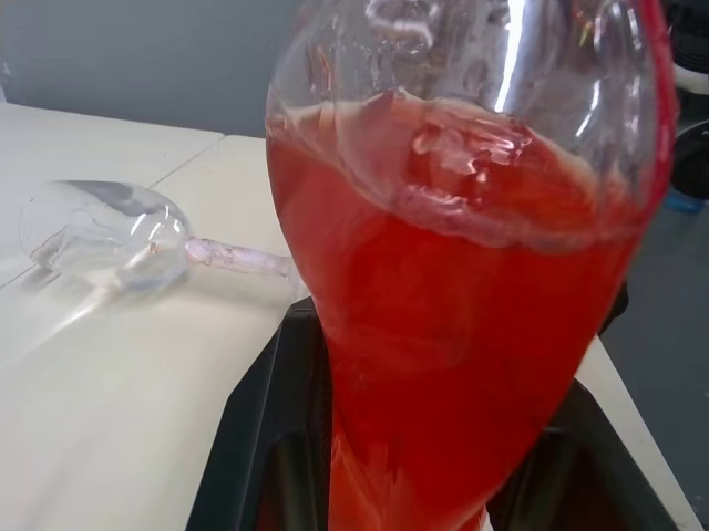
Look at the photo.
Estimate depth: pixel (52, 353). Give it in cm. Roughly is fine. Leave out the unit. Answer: 23
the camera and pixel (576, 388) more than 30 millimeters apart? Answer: Yep
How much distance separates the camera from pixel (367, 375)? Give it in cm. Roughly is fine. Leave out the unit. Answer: 7
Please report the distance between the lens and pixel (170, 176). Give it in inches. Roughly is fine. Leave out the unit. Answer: 18
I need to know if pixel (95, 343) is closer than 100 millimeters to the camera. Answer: Nope
